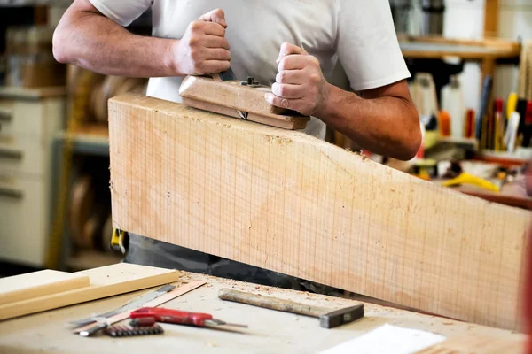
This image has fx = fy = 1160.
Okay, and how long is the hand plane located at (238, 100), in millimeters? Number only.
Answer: 253
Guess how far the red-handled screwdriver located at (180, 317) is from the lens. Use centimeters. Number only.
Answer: 195.9
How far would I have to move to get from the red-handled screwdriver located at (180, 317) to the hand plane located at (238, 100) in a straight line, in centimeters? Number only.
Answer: 46.7
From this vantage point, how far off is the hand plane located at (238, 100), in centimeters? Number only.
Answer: 220.8
